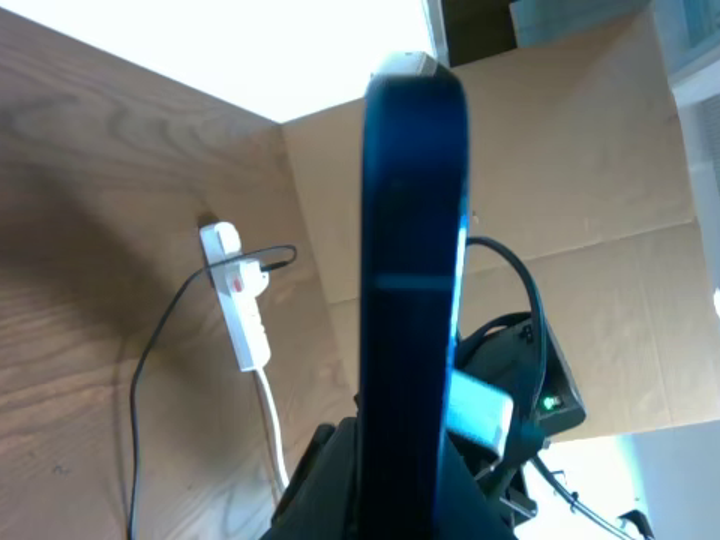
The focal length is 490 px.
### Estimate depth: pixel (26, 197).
It's 42.6 centimeters away.

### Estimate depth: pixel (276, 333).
It's 82.8 centimeters away.

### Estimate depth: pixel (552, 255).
It's 96.7 centimeters away.

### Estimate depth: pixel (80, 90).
It's 51.6 centimeters away.

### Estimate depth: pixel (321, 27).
It's 64.3 centimeters away.

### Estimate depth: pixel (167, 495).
It's 49.8 centimeters away.

